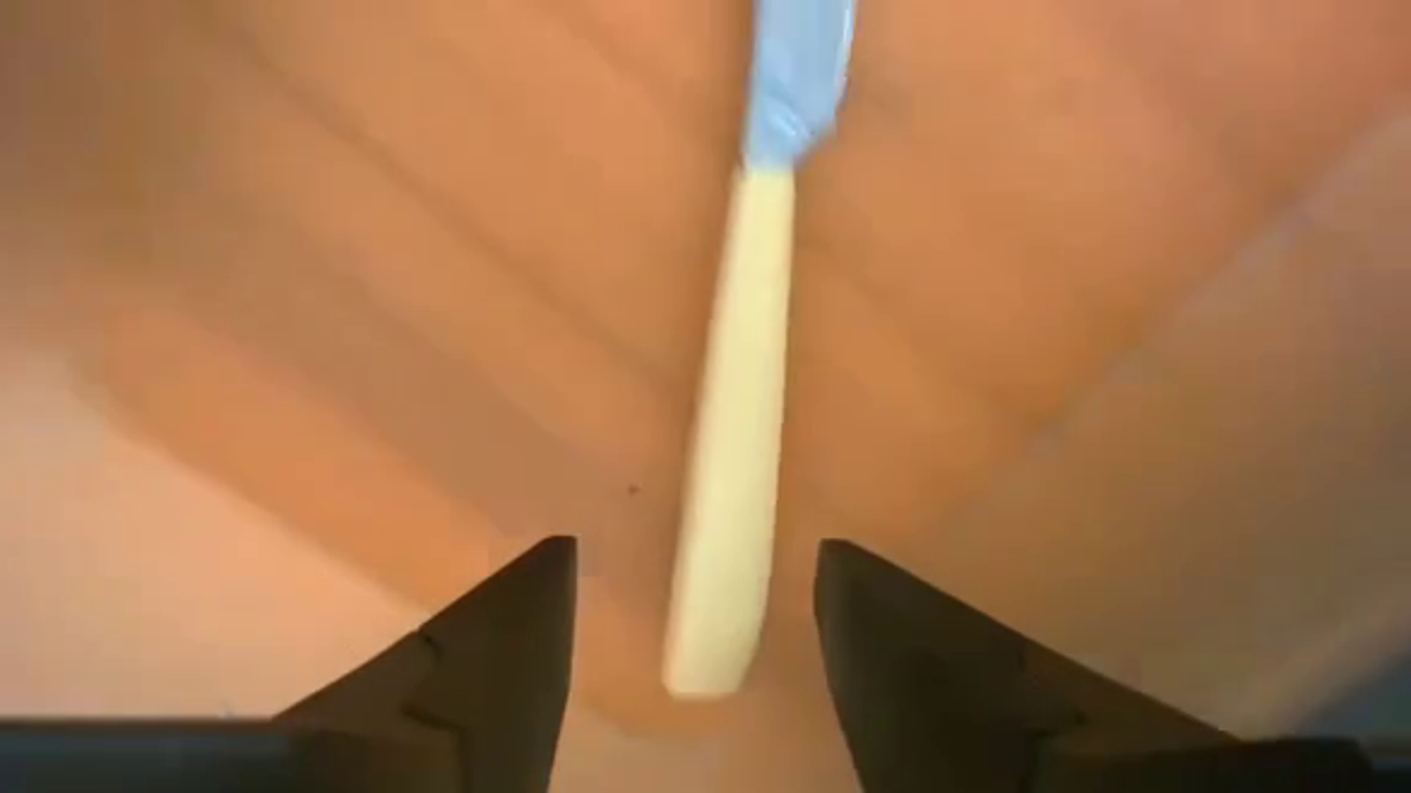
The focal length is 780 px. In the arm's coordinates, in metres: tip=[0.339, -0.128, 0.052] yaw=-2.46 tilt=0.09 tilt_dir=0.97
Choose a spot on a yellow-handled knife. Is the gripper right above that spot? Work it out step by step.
Yellow-handled knife: pixel (731, 433)
Spot straight below the gripper: (710, 431)
Error right in the picture ≈ 0.004 m
Error up in the picture ≈ 0.000 m
Picture right, in the arm's axes = (cos(yaw), sin(yaw)) = (cos(-2.46), sin(-2.46)) = (-0.777, -0.630)
Picture up, in the arm's axes = (-sin(yaw), cos(yaw)) = (0.630, -0.777)
Move = error right × picture right + error up × picture up = 0.004 × (-0.777, -0.630) + 0.000 × (0.630, -0.777) = (-0.003, -0.003) m
Target = tip + move = (0.339, -0.128) + (-0.003, -0.003) = (0.336, -0.131) m
Length of the move = √((-0.003)² + (-0.003)²) = 0.004 m
Lined up (within 0.02 m)? 0.004 < 0.02, so yes
